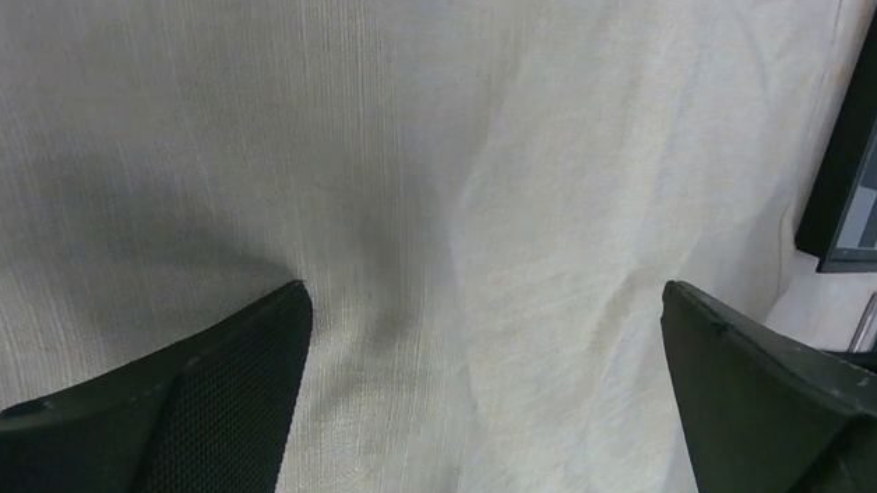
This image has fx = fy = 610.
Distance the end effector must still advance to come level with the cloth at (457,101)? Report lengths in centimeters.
Roughly 5.0 centimeters ahead of the tips.
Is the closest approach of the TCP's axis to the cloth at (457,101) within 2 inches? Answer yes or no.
Yes.
